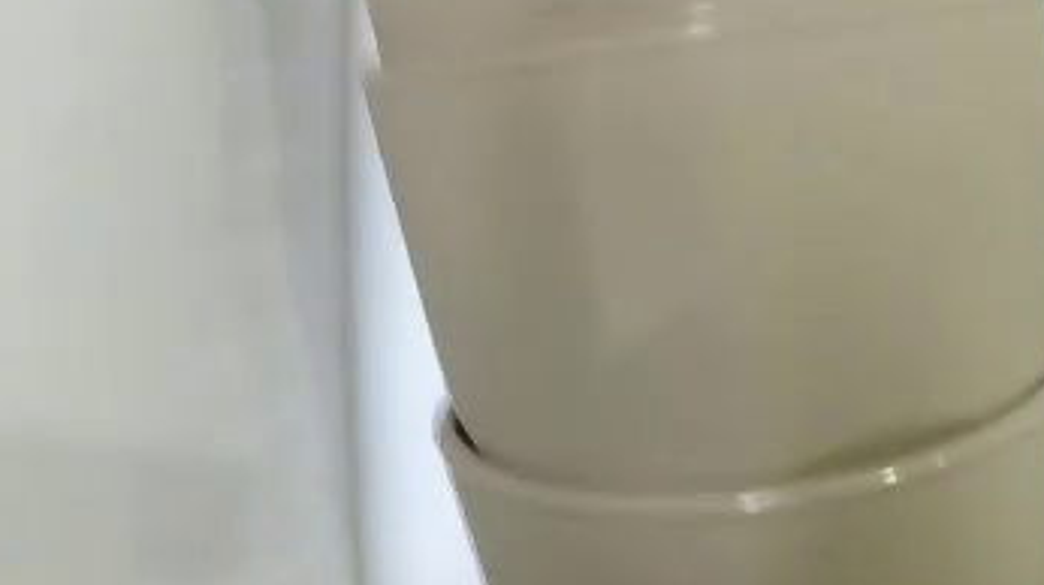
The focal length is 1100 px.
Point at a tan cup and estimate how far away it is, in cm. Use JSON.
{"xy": [731, 260], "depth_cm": 9.6}
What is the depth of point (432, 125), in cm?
10.5
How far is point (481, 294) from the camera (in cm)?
10.7
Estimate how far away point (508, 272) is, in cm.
10.4
